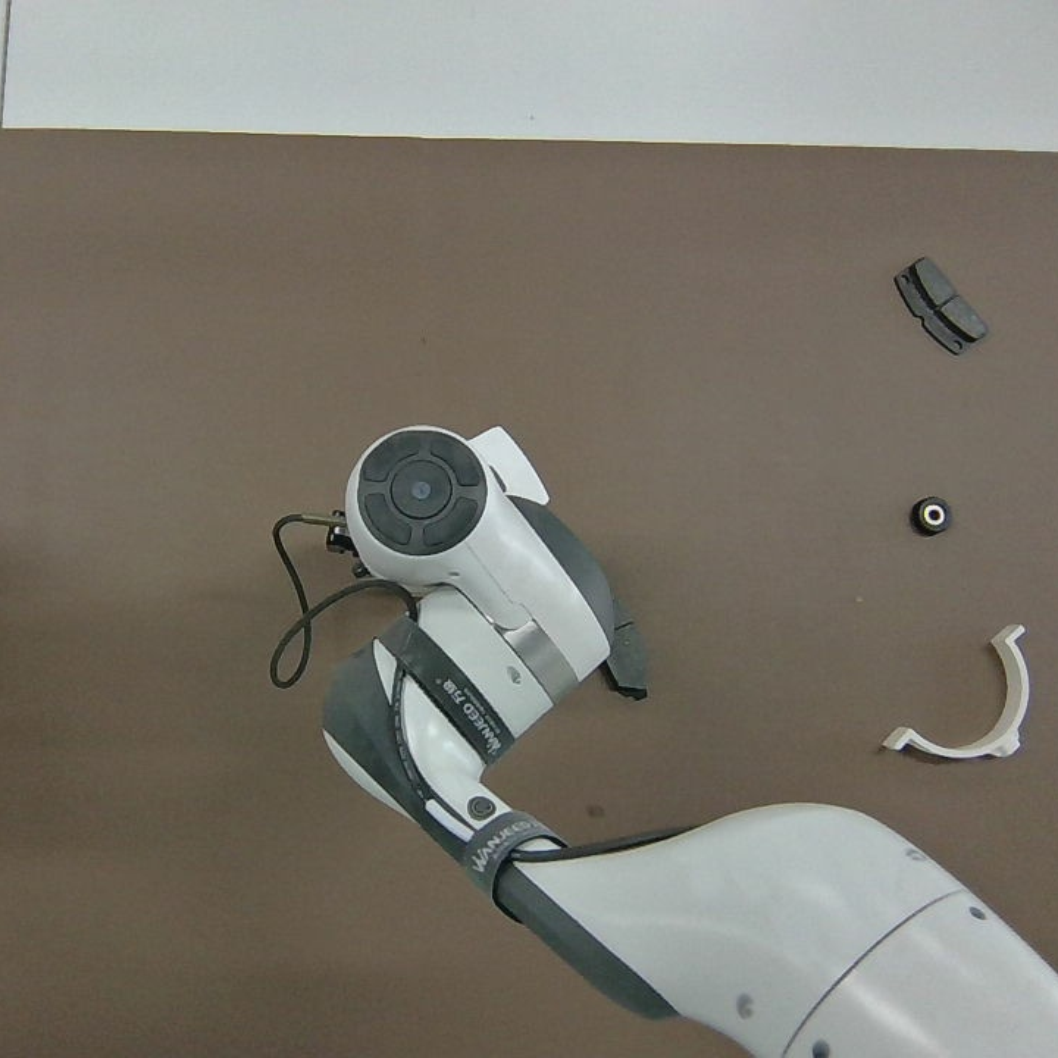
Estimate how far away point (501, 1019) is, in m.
0.825
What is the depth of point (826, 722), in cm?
86.0
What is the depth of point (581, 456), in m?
0.891
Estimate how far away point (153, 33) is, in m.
0.944
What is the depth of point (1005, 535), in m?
0.886
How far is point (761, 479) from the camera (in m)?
0.892
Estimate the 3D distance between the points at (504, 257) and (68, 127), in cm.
42.1
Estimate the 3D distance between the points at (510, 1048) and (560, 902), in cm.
44.1
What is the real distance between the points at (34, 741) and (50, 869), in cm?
10.6
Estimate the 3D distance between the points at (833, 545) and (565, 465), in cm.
24.6
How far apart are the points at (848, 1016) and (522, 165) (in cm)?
76.1
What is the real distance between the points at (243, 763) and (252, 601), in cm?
13.7
